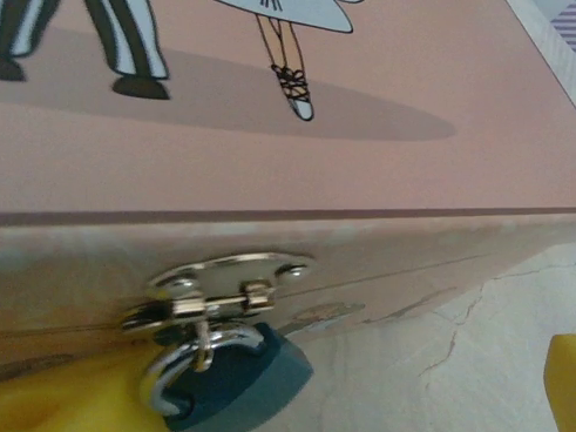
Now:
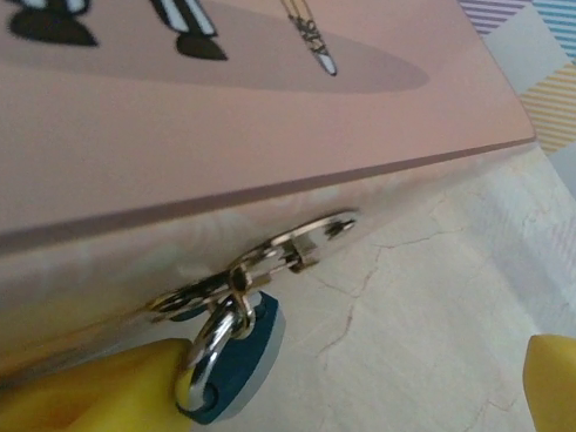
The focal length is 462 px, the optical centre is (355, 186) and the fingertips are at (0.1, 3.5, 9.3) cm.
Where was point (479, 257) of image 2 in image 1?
out of view
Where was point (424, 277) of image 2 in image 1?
[531, 310]
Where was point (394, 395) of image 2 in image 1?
[496, 422]
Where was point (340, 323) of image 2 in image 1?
[443, 347]
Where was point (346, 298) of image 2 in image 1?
[449, 324]
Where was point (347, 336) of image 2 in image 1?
[449, 360]
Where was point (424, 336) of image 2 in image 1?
[529, 368]
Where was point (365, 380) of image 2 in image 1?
[466, 404]
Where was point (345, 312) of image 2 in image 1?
[448, 337]
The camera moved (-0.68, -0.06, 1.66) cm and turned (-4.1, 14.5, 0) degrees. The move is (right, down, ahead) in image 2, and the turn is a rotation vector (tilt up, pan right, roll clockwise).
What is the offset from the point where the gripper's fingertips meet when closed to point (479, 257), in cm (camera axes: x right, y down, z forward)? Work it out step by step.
In image 1: out of view, so can't triangulate
Depth by eye ≈ 27.4 cm
Right of the camera = (x - centre x) × depth / focal length = (479 - 355) × 27.4 / 462 = 7.4 cm
Down from the camera = (y - centre y) × depth / focal length = (257 - 186) × 27.4 / 462 = 4.2 cm
From the fingertips = (right, down, depth) - fingertips = (7.4, 4.2, 27.4) - (0.1, 3.5, 9.3) = (7.3, 0.7, 18.1) cm
Between the fingers? no
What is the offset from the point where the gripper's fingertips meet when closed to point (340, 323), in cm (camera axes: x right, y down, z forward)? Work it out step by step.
In image 1: (443, 347)
Lens distortion: small
Corrected for the turn = (443, 347) rotated by (4.1, -14.5, 0) degrees = (324, 308)
Disparity in x = 324 - 340 = -16 px
Pixels from centre = 324 - 355 = -31 px
Depth = (focal length × move right - pixels from centre × move ahead) / disparity = (462 × (-0.68) - (-31) × 1.66) / (-16) = (-314.16 - (-51.46)) / (-16) = -262.7 / (-16) = 16.4 cm
Right of the camera = (x - centre x) × depth / focal length = (340 - 355) × 16.4 / 462 = -0.5 cm
Down from the camera = (y - centre y) × depth / focal length = (323 - 186) × 16.4 / 462 = 4.9 cm
From the fingertips = (right, down, depth) - fingertips = (-0.5, 4.9, 16.4) - (0.1, 3.5, 9.3) = (-0.6, 1.4, 7.1) cm
Between the fingers? no
